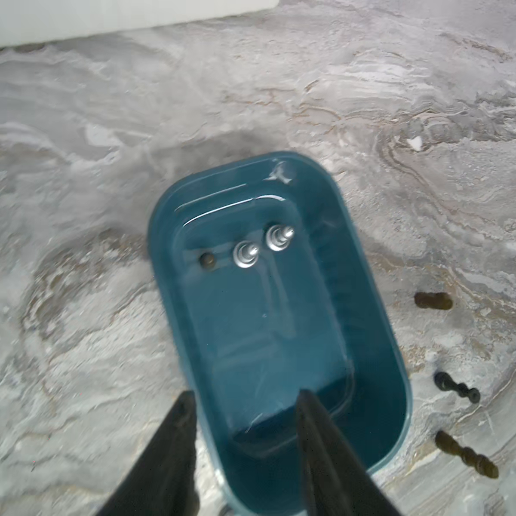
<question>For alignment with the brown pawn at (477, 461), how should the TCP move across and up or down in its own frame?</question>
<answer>Right: 8 in, then down: 8 in.</answer>
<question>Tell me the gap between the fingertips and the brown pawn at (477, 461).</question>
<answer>12 in.</answer>
